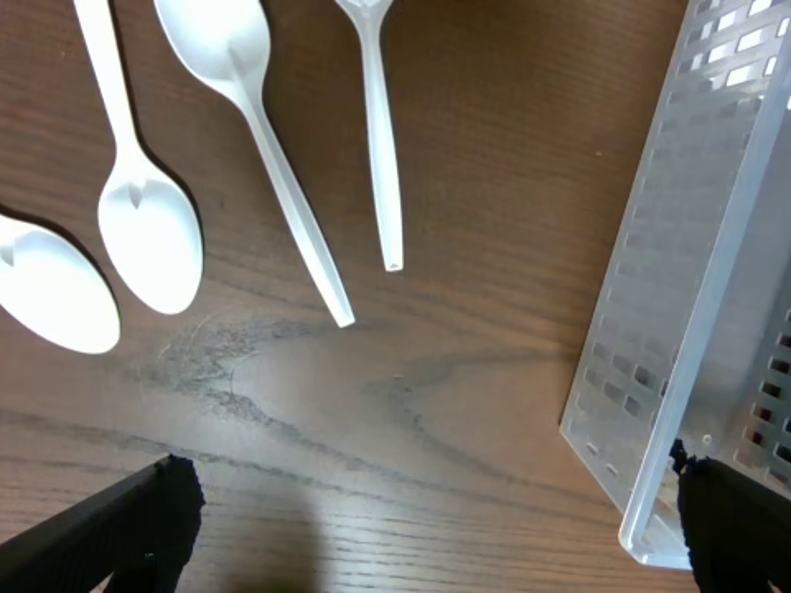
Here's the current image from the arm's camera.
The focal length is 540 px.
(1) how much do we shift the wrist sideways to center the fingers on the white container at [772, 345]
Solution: right 18.4 centimetres
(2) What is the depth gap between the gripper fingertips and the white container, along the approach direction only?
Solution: around 17.7 centimetres
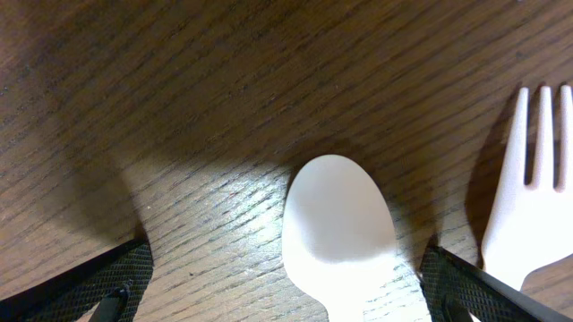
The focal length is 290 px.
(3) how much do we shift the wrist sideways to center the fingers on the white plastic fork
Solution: right 7.0 centimetres
